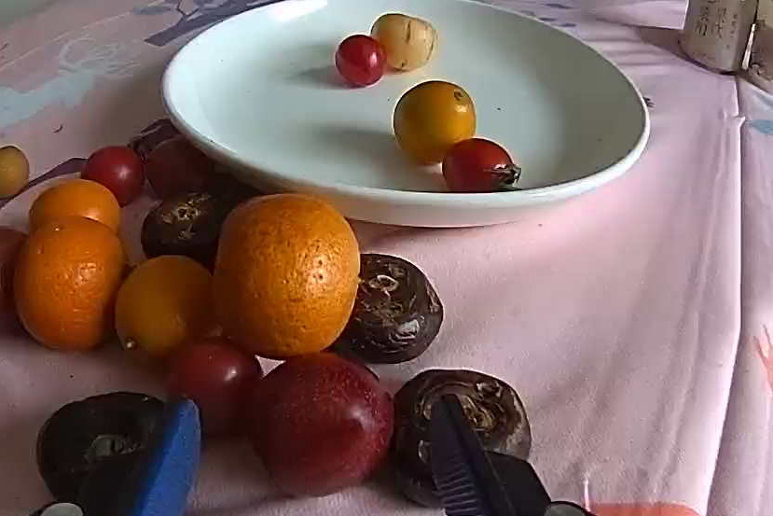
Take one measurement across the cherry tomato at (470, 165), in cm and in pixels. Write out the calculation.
Real size ≈ 3.0 cm
Edge pixels: (442, 165), (514, 165)
Size in the image = 514 - 442 = 72 px
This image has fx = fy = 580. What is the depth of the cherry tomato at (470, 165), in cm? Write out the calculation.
Depth = focal length * real size / size in the image = 580 * 3.0 / 72 = 24.2 cm
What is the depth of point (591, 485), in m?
0.146
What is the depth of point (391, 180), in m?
0.257
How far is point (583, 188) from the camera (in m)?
0.204
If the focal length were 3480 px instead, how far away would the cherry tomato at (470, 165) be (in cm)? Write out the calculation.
Depth = focal length * real size / size in the image = 3480 * 3.0 / 72 = 145.0 cm
